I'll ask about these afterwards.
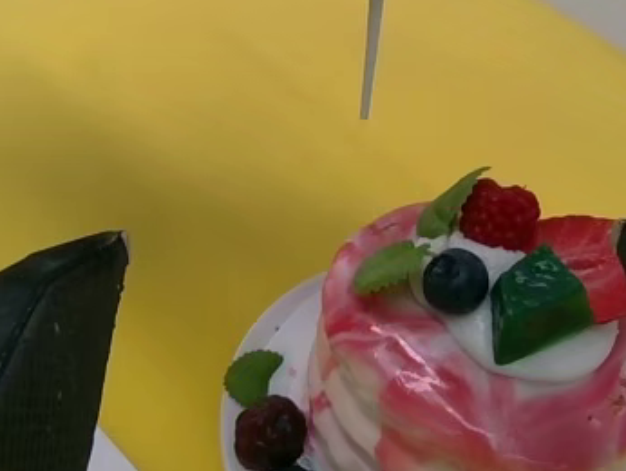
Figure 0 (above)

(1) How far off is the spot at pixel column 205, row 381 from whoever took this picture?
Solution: I'd estimate 0.221 m.
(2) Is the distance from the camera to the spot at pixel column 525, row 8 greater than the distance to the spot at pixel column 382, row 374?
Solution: yes
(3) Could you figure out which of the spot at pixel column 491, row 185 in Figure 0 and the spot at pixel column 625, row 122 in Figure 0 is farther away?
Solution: Probably the spot at pixel column 625, row 122 in Figure 0.
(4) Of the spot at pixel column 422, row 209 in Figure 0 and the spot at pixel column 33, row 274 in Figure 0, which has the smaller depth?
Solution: Looks like the spot at pixel column 33, row 274 in Figure 0.
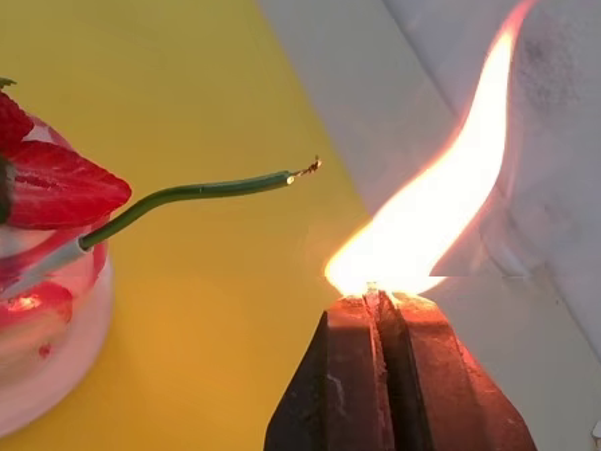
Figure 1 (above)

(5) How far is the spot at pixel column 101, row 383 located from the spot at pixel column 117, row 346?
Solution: About 0.017 m, straight-line.
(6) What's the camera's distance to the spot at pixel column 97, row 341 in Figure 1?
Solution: I'd say 0.203 m.
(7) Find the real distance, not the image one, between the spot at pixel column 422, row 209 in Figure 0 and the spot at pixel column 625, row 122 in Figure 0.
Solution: My estimate is 0.212 m.
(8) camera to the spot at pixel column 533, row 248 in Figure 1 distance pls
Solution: Maybe 0.464 m.
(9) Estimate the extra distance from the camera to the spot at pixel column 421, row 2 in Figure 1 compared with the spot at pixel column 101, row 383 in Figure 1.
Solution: About 0.425 m further away.
